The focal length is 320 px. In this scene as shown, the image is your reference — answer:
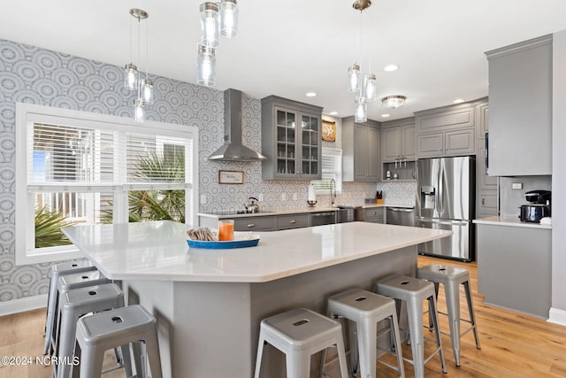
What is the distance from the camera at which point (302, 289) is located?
5.87 ft

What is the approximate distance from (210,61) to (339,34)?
1.57m

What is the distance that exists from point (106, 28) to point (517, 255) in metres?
4.31

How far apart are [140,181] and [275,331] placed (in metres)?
3.12

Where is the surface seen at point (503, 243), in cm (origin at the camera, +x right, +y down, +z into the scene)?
(218, 54, 315)

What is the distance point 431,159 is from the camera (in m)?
5.39

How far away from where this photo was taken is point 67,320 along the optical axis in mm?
1674

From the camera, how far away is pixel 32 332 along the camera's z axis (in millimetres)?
2662

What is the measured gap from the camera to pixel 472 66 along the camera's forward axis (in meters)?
3.61

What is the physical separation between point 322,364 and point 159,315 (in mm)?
921

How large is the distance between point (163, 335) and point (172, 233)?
931 millimetres

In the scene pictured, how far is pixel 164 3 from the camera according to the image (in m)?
2.39

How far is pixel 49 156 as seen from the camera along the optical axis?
3.30 m

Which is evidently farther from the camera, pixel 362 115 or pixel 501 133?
pixel 501 133

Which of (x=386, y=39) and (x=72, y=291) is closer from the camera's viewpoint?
(x=72, y=291)

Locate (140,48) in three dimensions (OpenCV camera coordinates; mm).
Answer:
(-1402, -1381, 3125)

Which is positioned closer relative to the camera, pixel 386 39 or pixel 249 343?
pixel 249 343

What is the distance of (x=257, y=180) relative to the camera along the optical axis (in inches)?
197

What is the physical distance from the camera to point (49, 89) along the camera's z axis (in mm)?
3238

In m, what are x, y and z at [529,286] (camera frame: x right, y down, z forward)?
(2.31, 0.91, 2.98)

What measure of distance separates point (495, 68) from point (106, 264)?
3776 millimetres

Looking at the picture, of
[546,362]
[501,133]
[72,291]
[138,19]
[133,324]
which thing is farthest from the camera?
[501,133]

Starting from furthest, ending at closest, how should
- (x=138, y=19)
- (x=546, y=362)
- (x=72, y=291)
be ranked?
(x=138, y=19) > (x=546, y=362) > (x=72, y=291)
